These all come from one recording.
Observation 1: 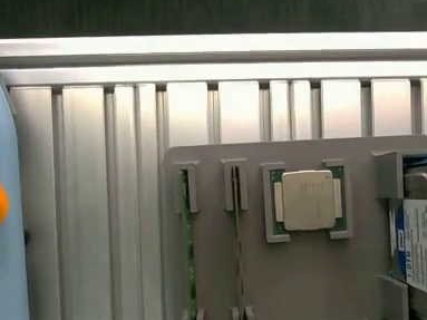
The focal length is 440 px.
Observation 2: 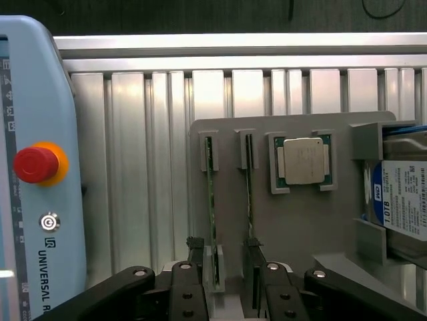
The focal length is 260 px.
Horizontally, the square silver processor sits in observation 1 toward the right.
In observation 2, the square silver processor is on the right.
